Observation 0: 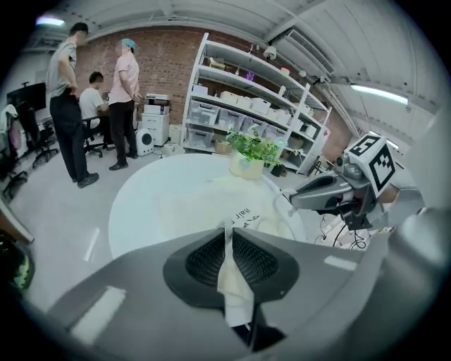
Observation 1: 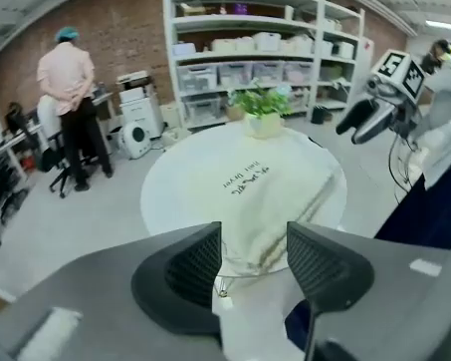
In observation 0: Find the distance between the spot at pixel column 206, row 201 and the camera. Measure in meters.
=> About 0.242 metres.
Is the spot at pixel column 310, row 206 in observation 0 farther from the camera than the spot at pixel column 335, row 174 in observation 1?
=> No.
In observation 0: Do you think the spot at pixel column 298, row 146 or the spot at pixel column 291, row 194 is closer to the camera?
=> The spot at pixel column 291, row 194.
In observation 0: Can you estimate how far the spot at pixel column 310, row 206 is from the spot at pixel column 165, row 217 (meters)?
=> About 0.264 metres.
